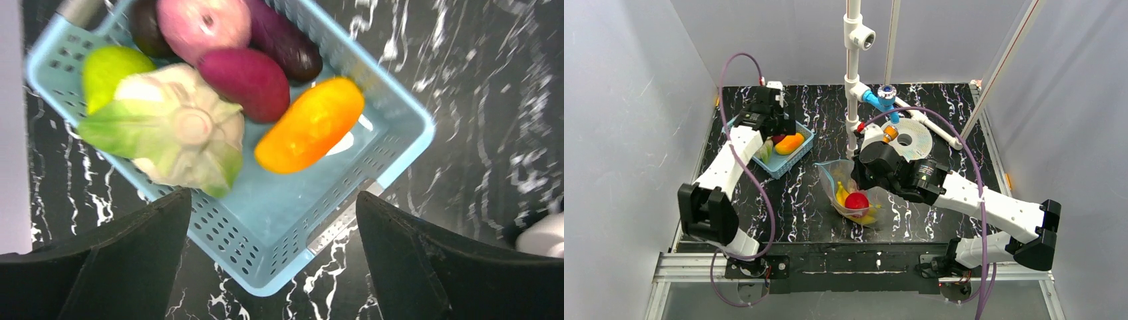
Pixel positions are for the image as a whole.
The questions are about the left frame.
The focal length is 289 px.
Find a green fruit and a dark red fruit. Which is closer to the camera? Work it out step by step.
Green fruit: at (109, 66), depth ≈ 25.6 cm
Dark red fruit: at (250, 81), depth ≈ 23.0 cm
Depths: 23.0 < 25.6
Closer: dark red fruit
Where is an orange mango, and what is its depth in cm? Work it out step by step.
Position in the image: (309, 127)
Edge pixels: (269, 170), (355, 84)
Apparent span = √((355 - 269)² + (170 - 84)²) = 122 px
Actual span ≈ 11.3 cm
Depth = focal length · actual span / apparent span = 289 · 11.3 / 122 = 26.8 cm
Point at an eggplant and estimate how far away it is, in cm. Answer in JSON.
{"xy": [284, 40], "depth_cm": 26.5}
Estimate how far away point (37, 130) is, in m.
0.345
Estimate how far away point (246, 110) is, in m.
0.261
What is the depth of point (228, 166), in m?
0.266
